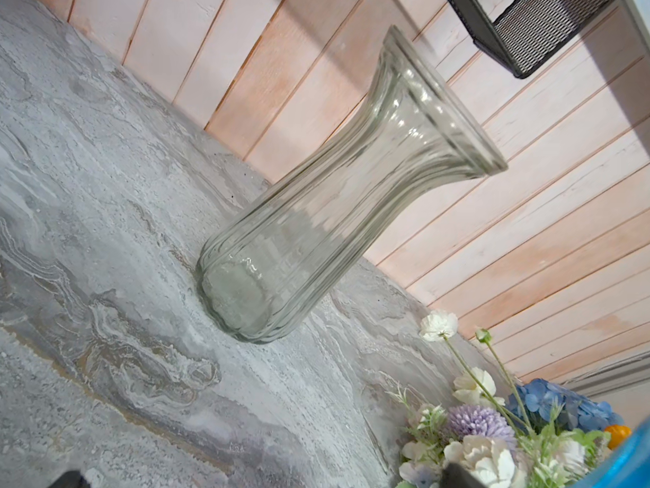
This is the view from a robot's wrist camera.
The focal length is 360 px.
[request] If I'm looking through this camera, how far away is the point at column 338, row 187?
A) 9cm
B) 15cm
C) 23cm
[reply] C
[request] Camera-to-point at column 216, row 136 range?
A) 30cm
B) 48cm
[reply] B
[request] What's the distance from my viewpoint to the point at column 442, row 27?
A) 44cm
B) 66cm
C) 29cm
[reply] A
